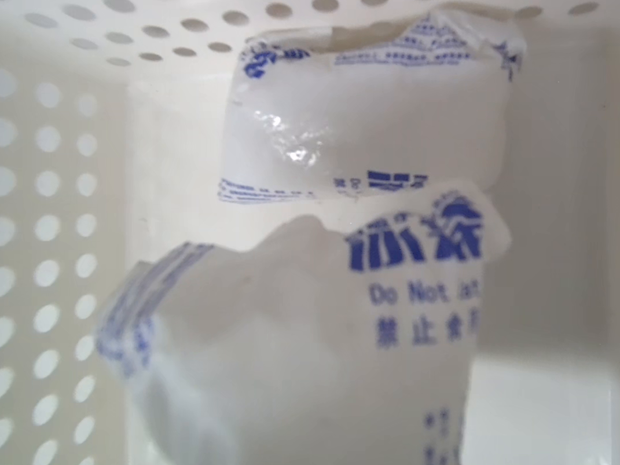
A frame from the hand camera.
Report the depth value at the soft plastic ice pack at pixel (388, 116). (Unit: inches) 4.2 inches
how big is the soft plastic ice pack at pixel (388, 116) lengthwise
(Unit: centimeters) 8.1 centimeters
